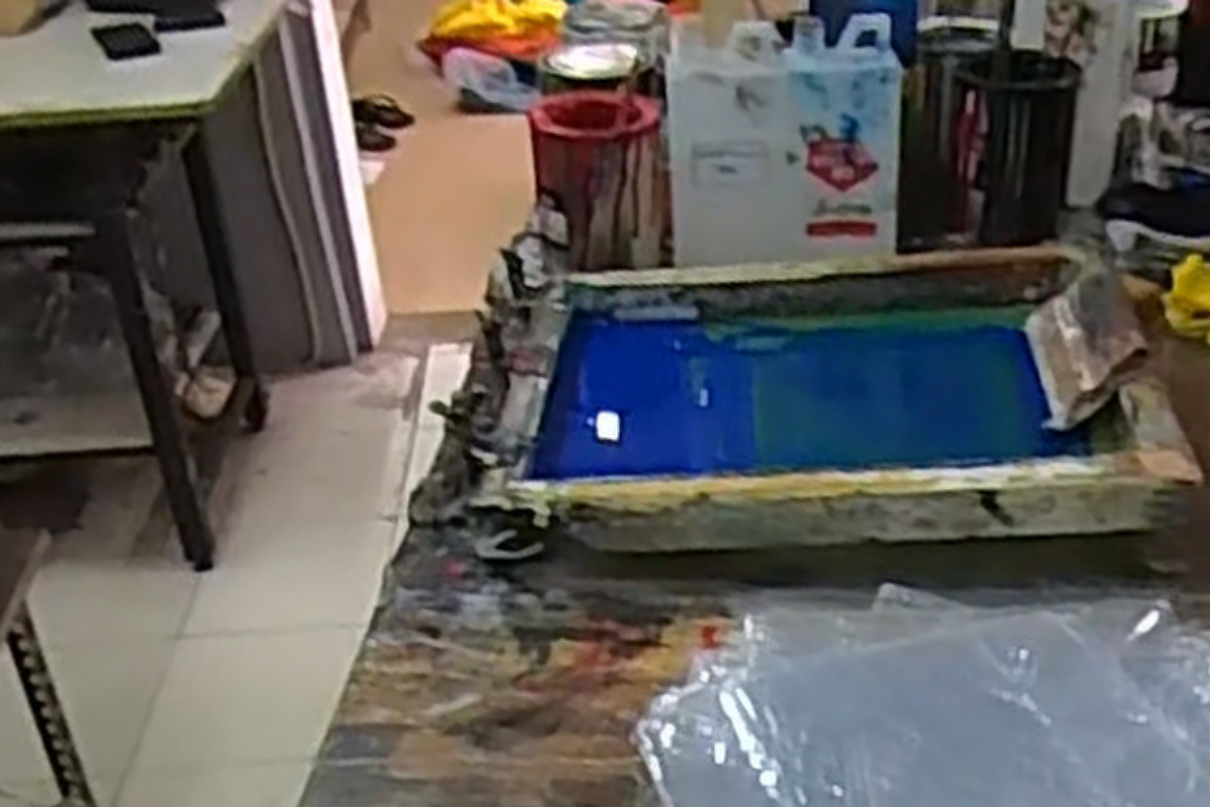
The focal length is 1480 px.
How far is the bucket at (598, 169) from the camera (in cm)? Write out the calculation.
Opposite edges: (597, 89), (597, 271)
Physical size ≈ 16.1 cm
Size in pixels = 271 − 89 = 182 px
Depth = focal length × physical size / size in pixels = 1480 × 16.1 / 182 = 130.9 cm
